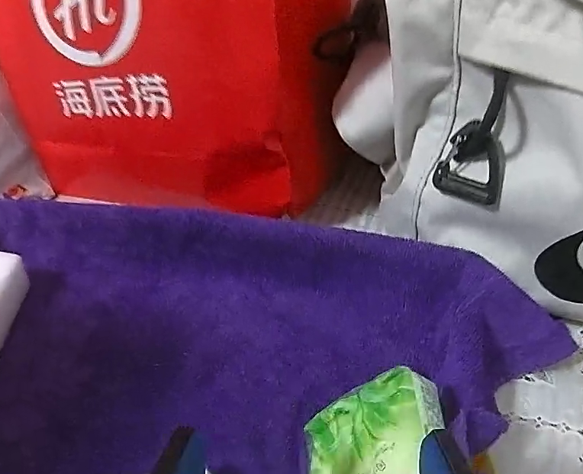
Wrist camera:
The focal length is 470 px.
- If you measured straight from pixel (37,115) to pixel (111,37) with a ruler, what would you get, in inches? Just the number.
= 4.4
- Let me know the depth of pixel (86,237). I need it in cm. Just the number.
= 27.3
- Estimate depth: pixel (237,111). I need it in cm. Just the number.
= 24.3
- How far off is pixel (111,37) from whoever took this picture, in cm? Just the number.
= 23.5
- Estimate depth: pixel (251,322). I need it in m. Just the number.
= 0.236
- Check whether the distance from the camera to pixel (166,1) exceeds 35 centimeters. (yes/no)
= No.
